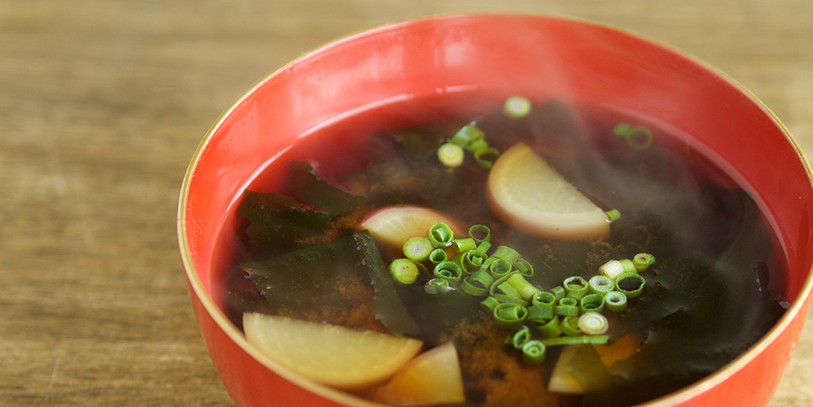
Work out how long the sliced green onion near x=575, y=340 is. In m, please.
0.012 metres

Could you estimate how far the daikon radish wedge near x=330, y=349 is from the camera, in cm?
17.2 centimetres

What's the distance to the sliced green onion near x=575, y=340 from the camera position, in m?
0.176 metres

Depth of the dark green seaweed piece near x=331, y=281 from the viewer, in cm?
18.8 centimetres

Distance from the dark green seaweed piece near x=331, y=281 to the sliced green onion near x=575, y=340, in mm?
46 millimetres

